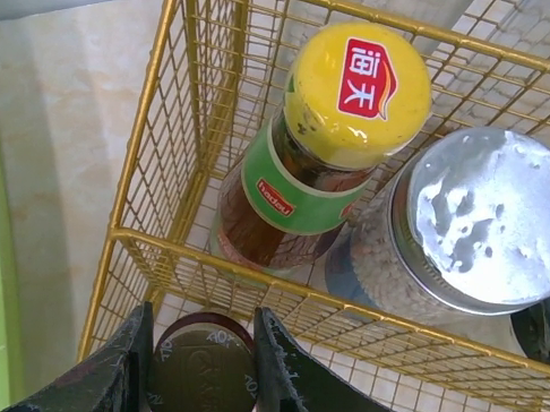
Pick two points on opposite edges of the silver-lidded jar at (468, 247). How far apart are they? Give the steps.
Physical size ≈ 5.4 cm
Opposite edges: (395, 175), (527, 306)
Size in pixels = sqrt((527 - 395)^2 + (306 - 175)^2) = 186 px
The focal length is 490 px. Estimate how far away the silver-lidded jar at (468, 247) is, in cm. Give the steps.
Depth = focal length * physical size / size in pixels = 490 * 5.4 / 186 = 14.2 cm
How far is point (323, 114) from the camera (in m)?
0.11
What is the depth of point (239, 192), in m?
0.18
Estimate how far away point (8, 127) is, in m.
0.35
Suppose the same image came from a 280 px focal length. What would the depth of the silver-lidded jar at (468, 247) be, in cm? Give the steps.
Depth = focal length * physical size / size in pixels = 280 * 5.4 / 186 = 8.1 cm
